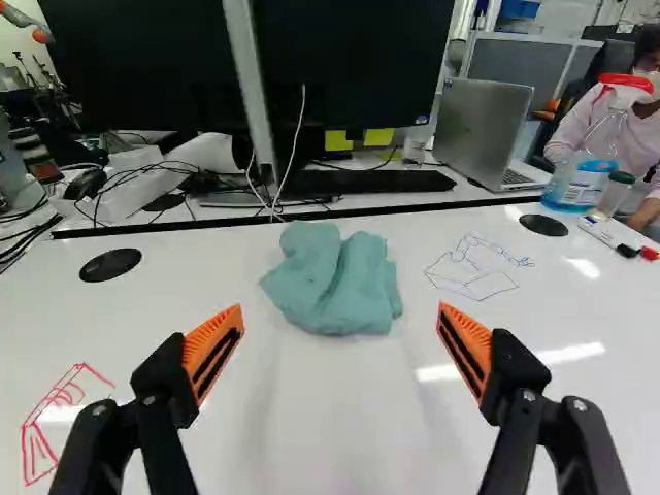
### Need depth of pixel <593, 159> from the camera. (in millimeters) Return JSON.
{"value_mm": 486}

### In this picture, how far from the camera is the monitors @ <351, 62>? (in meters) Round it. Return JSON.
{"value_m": 0.50}

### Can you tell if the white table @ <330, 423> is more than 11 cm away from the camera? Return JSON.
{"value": true}

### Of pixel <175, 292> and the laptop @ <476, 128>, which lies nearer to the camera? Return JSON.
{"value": "pixel <175, 292>"}

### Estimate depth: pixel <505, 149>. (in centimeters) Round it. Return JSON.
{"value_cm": 56}

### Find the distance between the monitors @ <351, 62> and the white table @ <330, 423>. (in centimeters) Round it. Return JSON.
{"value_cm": 62}

